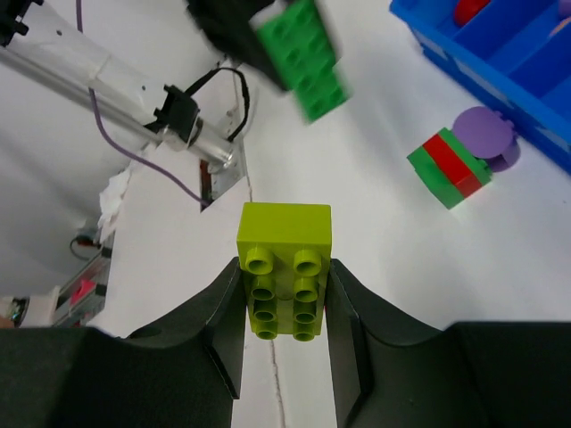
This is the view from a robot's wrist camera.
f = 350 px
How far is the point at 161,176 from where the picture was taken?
87.1 centimeters.
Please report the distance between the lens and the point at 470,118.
Its depth is about 33.7 centimeters.
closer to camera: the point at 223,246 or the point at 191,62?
Pretty sure it's the point at 223,246.
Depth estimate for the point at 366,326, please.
About 7.8 centimeters.
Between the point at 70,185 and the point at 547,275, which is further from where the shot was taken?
The point at 70,185, I'd say.
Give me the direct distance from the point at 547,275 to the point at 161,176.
Close to 81.0 centimeters.
